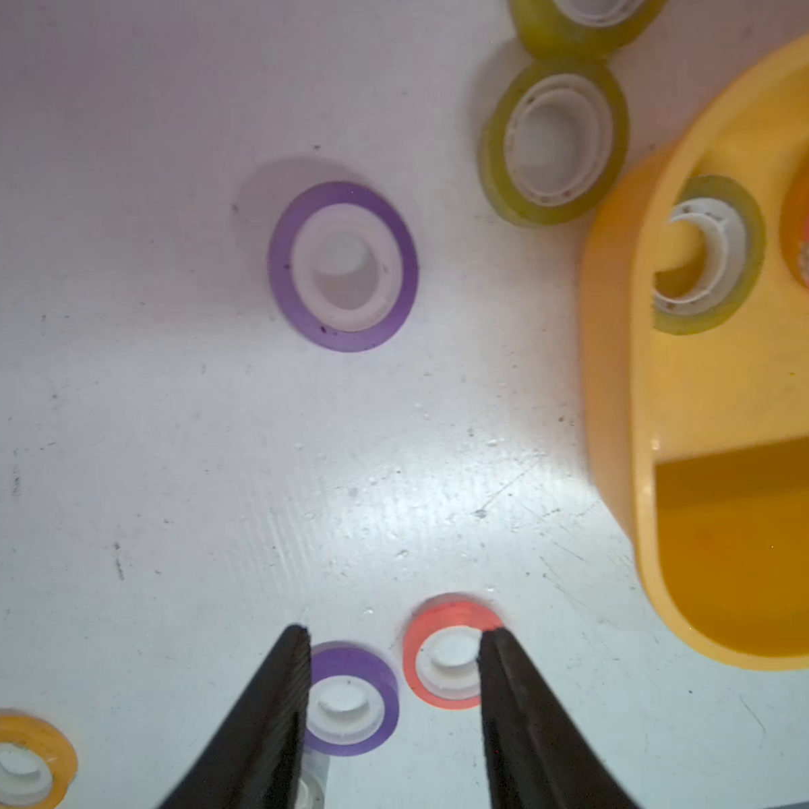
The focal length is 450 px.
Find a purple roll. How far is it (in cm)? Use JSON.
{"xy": [339, 209], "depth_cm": 16.5}
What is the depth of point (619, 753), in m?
0.236
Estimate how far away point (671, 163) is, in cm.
10.5
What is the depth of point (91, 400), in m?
0.183
